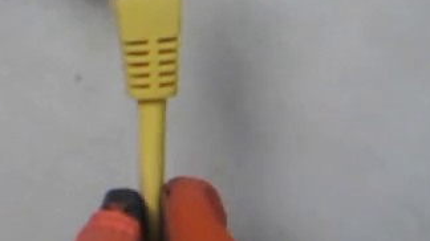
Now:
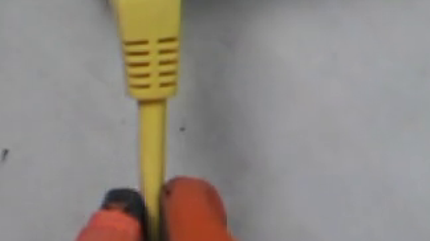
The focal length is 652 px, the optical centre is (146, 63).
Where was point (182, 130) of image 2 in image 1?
[79, 78]
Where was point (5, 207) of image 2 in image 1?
out of view
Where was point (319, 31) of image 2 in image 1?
out of view
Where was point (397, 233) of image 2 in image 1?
[313, 157]
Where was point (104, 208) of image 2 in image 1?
on the gripper
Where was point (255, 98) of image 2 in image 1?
hidden
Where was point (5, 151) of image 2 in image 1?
out of view
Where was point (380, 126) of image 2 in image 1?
[283, 50]
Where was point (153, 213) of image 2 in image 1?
on the gripper
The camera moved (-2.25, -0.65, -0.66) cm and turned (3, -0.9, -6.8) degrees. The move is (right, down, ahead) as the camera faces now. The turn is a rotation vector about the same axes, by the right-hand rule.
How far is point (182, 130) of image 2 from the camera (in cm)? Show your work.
Match in image 1: (79, 78)
Lens distortion: small
Without the rotation = (79, 78) rotated by (-3, 0.9, 6.8) degrees = (86, 105)
Disparity in x = 86 - 182 = -96 px
Pixels from centre = 86 - 146 = -60 px
Depth = (focal length * move right - pixels from centre * move ahead) / disparity = (652 * (-2.25) - (-60) * (-0.66)) / (-96) = (-1467 - 39.6) / (-96) = -1506.6 / (-96) = 15.7 cm
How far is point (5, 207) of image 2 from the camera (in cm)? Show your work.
Match in image 1: out of view, so can't triangulate
Depth ~ 15.4 cm
